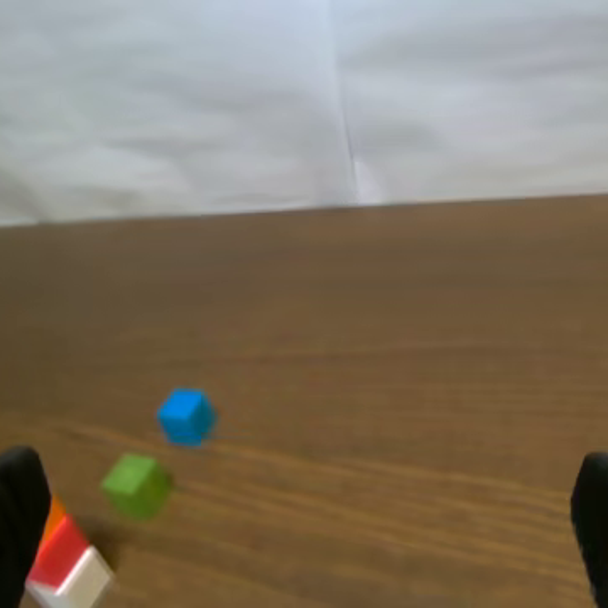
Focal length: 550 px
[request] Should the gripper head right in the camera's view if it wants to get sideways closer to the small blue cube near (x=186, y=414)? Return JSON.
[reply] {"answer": "no"}
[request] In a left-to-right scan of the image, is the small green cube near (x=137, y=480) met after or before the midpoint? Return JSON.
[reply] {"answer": "before"}
